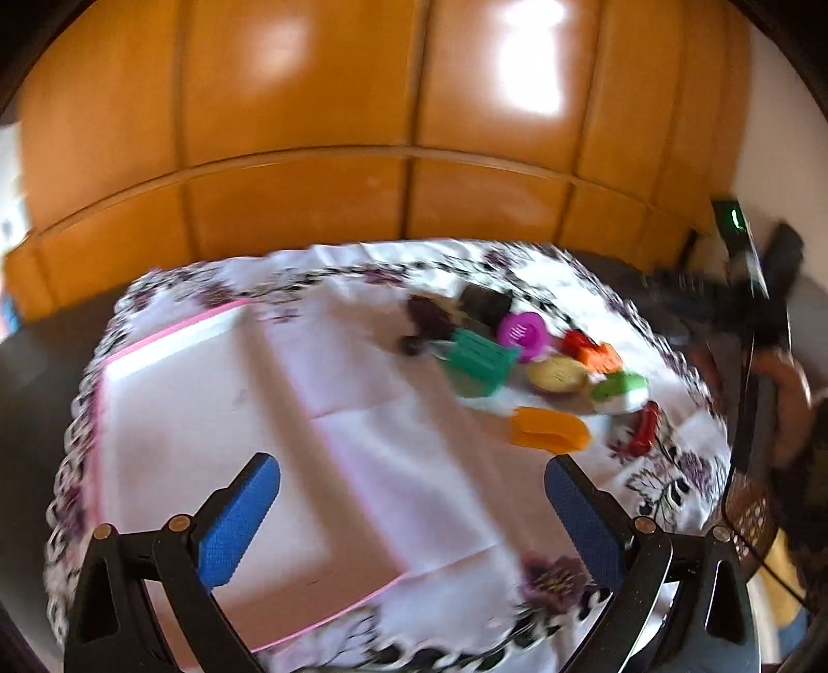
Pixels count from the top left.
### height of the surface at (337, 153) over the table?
14.5 cm

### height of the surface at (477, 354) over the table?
2.0 cm

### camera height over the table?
20.2 cm

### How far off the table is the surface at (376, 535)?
0.0 cm

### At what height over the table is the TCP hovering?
8.8 cm

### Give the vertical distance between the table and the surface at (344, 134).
17.8 cm

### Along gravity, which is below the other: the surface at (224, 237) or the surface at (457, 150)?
The surface at (224, 237)

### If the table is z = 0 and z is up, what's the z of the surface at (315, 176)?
10.8 cm

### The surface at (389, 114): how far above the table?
21.4 cm

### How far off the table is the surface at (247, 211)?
6.1 cm

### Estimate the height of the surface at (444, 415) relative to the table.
0.0 cm

